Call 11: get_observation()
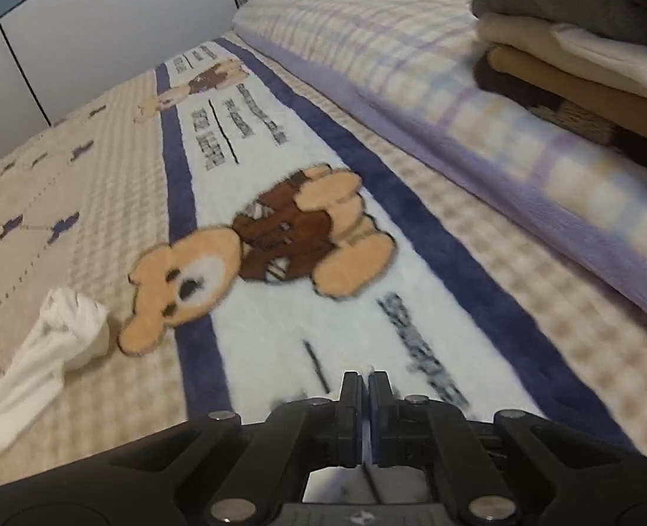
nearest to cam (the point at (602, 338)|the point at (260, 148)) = The point at (602, 338).
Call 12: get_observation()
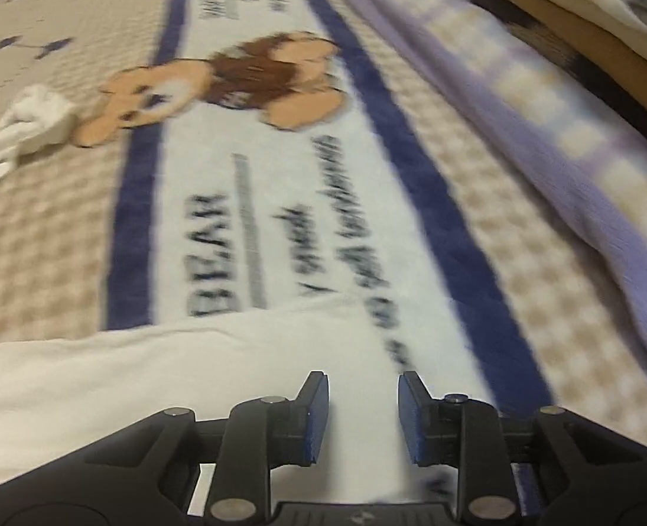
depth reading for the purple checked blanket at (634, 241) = 0.18 meters.
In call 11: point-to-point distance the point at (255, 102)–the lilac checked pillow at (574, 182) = 0.49 meters.
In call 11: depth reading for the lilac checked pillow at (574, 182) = 0.23 meters.
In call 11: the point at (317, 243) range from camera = 0.33 meters.
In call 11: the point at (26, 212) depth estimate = 0.65 meters.
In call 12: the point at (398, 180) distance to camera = 0.27 meters.
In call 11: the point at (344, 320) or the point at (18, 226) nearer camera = The point at (344, 320).
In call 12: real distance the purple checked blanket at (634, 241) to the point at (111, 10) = 0.73 meters.
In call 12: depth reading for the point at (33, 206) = 0.28 meters.
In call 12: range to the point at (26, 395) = 0.19 meters.
